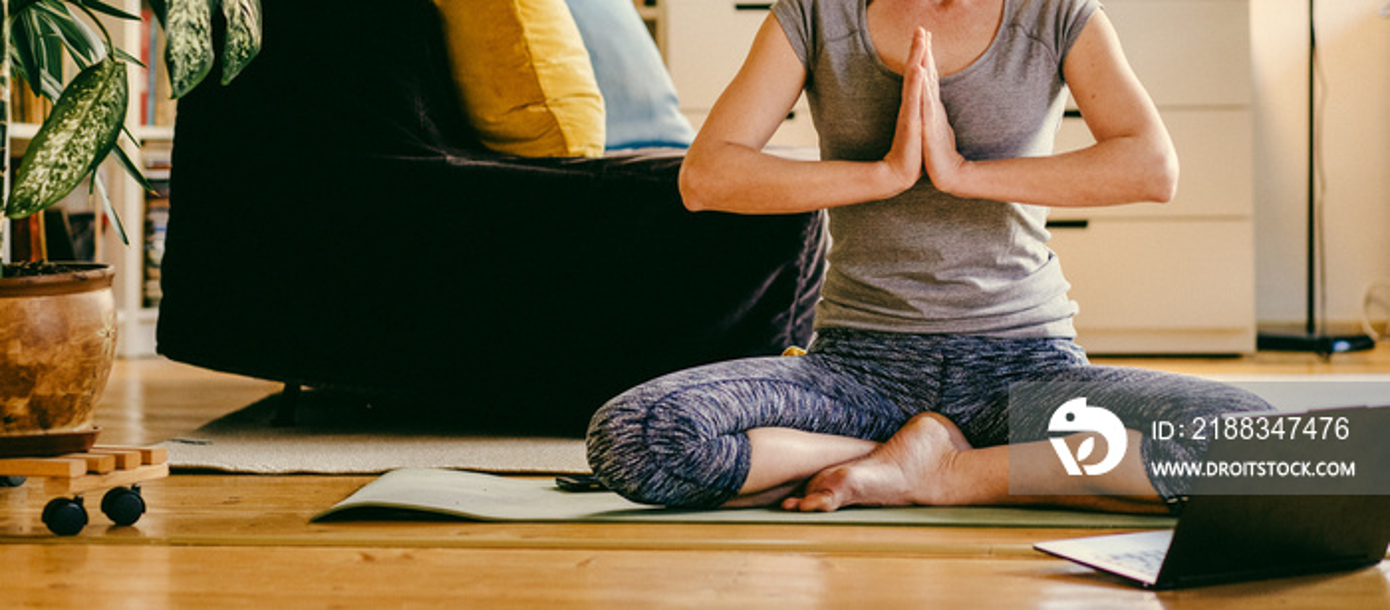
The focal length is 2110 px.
Checking: how far is the yoga mat near x=610, y=505 from the patterned leggings near x=874, y=408?
Answer:
0.30m
